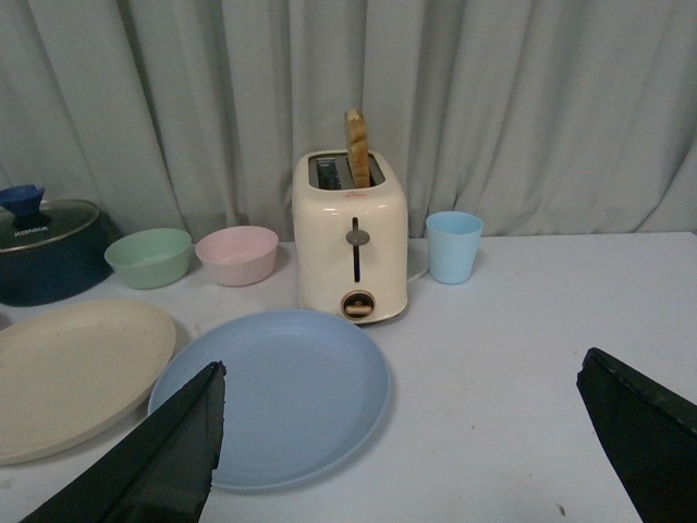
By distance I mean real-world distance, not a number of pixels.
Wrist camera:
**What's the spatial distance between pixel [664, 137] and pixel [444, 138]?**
326 millimetres

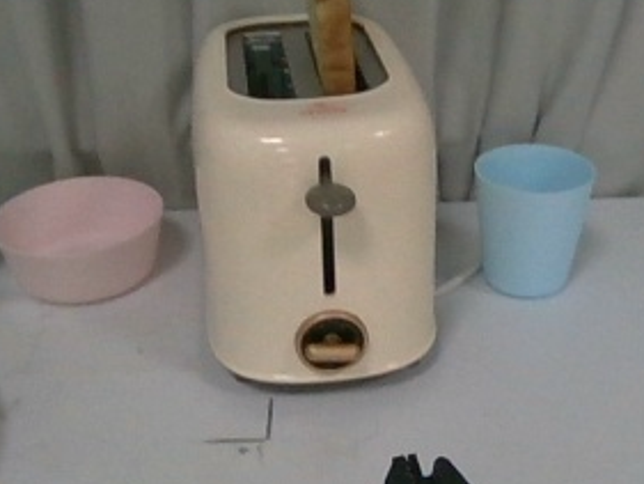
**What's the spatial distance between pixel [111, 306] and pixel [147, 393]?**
101 millimetres

